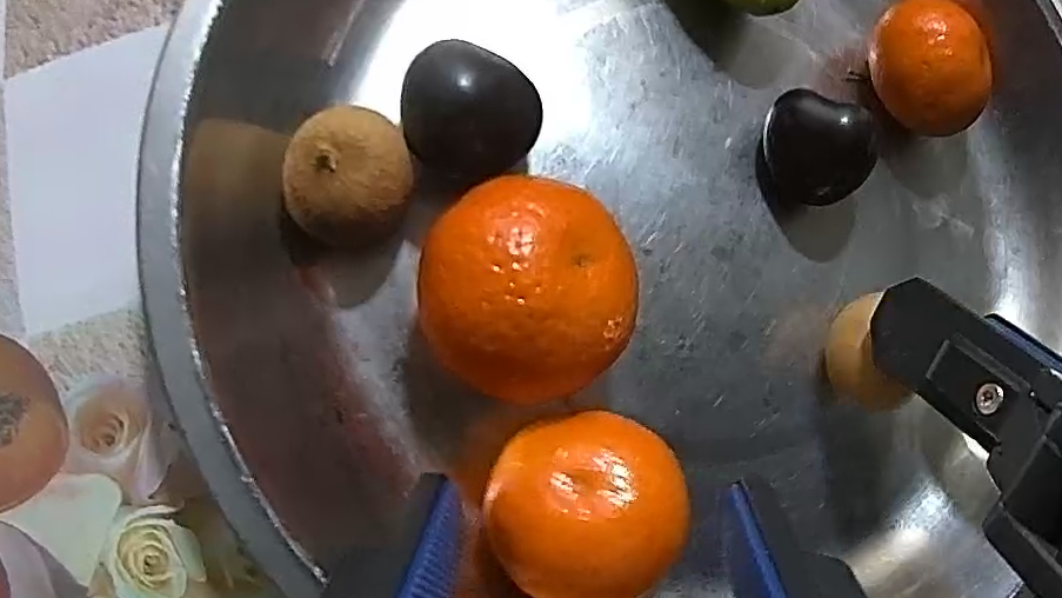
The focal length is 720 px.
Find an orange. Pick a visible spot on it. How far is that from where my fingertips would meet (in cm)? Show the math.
Where the fingertips would meet: at (583, 489), depth ≈ 13.1 cm
Orange: at (583, 509), depth ≈ 11.1 cm
Forward = object depth − fingertip depth = 11.1 − 13.1 = -2.0 cm
Right of the fingertips ≈ 0.0 cm
Down from the fingertips ≈ -0.2 cm
Total distance = √(forward² + right² + down²) = √((-2.0)² + 0.0² + (-0.2)²) = 2.0 cm
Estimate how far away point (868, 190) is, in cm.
17.7
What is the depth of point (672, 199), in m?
0.162
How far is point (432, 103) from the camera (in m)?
0.127
